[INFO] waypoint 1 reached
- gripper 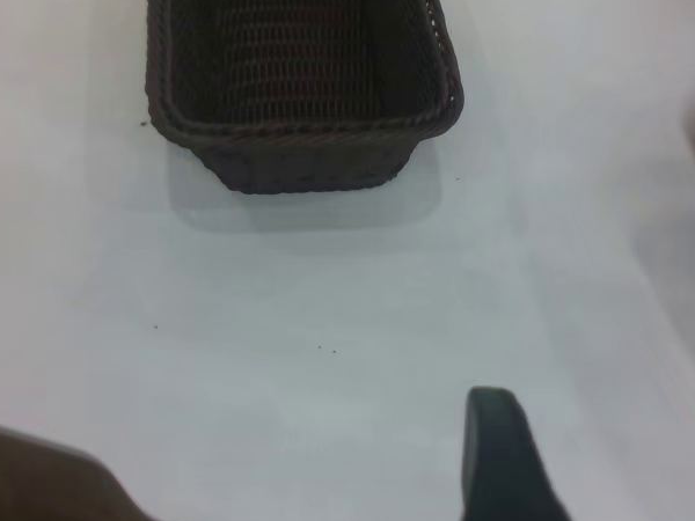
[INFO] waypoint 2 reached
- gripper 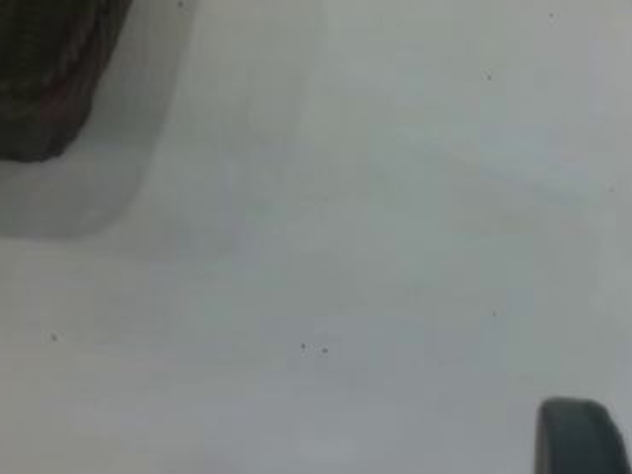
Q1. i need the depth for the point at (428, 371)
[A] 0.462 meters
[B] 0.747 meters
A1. [A] 0.462 meters

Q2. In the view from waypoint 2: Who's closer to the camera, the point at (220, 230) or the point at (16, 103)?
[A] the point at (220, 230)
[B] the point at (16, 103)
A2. [B] the point at (16, 103)

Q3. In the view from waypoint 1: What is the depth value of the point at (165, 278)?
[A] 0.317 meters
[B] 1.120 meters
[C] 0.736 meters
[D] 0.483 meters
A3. [D] 0.483 meters

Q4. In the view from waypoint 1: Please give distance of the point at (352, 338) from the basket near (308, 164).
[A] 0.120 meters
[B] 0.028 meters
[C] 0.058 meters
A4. [A] 0.120 meters

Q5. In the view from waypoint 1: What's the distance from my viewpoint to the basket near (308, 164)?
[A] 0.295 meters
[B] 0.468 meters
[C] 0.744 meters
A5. [B] 0.468 meters

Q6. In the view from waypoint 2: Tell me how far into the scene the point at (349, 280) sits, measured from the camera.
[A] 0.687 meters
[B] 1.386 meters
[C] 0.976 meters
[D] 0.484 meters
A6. [D] 0.484 meters

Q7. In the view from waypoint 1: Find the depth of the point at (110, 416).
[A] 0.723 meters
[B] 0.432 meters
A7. [B] 0.432 meters

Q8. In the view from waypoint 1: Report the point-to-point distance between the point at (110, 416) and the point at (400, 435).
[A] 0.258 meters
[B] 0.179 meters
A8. [B] 0.179 meters

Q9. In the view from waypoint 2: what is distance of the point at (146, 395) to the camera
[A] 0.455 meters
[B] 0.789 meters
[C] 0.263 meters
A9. [A] 0.455 meters

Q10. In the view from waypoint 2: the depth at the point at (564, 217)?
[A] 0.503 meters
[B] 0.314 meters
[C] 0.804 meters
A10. [A] 0.503 meters

